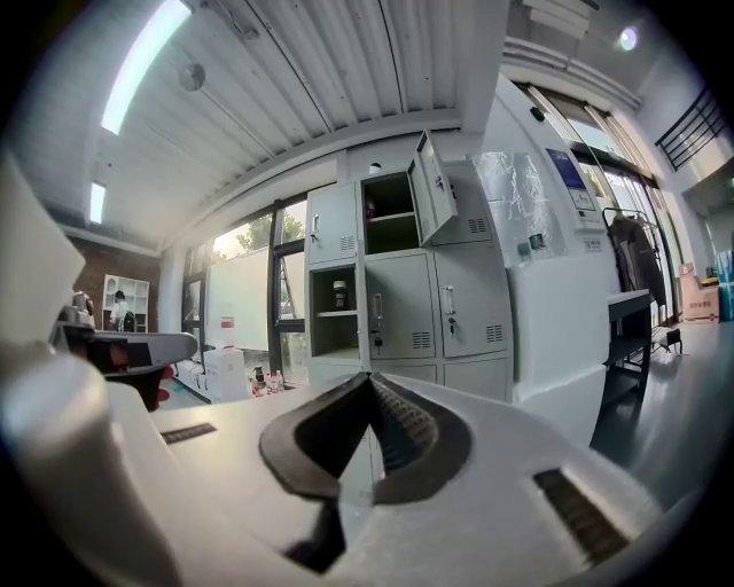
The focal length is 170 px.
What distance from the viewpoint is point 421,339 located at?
2.136 feet

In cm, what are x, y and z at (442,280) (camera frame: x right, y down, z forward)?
(29.1, -3.6, 65.3)

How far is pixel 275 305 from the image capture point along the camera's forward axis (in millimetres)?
1728

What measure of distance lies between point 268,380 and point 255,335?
58.4 cm

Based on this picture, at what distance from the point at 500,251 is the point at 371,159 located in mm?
1357

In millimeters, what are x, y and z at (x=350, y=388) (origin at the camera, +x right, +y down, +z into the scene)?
(-10, 56, 89)

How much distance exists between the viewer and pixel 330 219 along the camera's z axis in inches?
32.73

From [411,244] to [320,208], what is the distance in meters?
0.540

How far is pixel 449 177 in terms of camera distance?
0.697m

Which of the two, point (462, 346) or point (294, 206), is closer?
point (462, 346)

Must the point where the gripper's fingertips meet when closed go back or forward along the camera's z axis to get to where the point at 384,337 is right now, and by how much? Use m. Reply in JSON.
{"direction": "forward", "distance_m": 0.583}

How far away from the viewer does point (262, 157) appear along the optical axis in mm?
1530

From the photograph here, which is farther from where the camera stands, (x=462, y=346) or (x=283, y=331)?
(x=283, y=331)

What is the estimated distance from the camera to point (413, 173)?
721 mm

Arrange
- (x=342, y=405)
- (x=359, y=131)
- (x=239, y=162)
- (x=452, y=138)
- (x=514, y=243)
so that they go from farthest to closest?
(x=239, y=162), (x=359, y=131), (x=452, y=138), (x=514, y=243), (x=342, y=405)

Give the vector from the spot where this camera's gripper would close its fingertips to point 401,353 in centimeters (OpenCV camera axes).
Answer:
(14.1, 20.5, 55.7)

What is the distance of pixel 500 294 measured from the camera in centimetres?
58.7

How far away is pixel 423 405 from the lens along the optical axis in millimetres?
65

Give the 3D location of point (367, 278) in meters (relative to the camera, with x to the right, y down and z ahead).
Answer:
(-0.004, -0.049, 0.742)

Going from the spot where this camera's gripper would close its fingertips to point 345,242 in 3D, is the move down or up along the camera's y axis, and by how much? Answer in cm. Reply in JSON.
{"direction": "up", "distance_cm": 27.3}

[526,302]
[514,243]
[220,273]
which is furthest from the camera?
[220,273]

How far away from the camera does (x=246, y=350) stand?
71.09 inches

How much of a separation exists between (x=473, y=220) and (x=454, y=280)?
0.281 meters

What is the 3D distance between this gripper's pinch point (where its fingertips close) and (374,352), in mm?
623

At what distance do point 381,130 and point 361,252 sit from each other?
1.512 metres

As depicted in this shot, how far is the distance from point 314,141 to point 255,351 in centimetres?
239.6

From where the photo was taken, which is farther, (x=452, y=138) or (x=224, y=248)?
(x=224, y=248)
